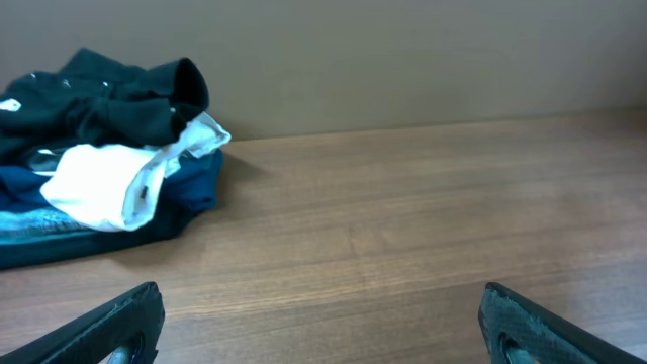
Lateral offset direction of the white garment at <102, 187> relative to the TCP: left or right? Tell me briefly. The lateral correction needed for the white garment at <102, 187> is to the left.
Estimate depth: the white garment at <102, 187>. Tell me briefly. The z-distance from the camera to the white garment at <102, 187> is 304 millimetres.
